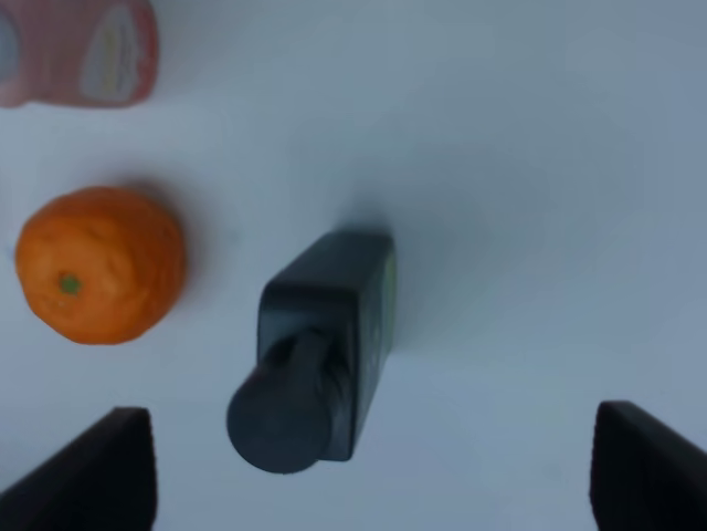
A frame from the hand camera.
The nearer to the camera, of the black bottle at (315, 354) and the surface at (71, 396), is the black bottle at (315, 354).
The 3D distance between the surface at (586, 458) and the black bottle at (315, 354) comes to 19 centimeters.
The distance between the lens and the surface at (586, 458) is 32 centimeters.
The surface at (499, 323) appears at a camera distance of 31 centimeters.
